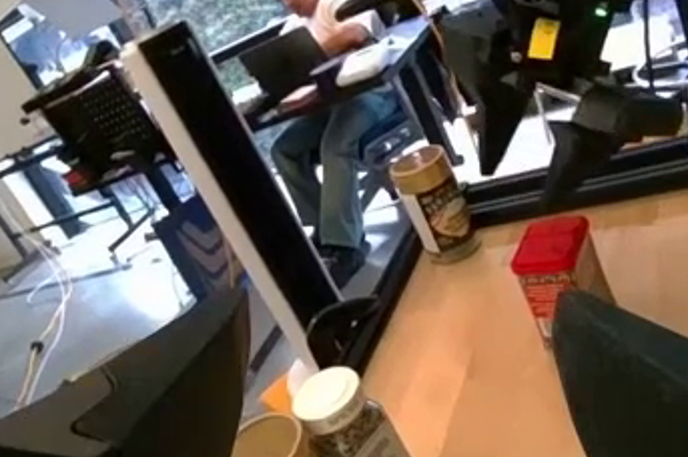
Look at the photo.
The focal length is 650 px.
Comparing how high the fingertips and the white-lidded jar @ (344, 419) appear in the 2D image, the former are higher.
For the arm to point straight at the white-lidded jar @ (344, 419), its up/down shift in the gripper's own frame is 19.1 cm down.
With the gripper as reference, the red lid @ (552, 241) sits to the right.
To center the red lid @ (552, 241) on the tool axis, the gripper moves 15.2 cm right and 12.5 cm down.
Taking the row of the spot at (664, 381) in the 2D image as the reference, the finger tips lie above it.
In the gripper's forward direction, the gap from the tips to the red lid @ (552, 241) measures 33.3 cm.
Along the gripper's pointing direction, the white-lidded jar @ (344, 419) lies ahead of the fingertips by 22.0 cm.
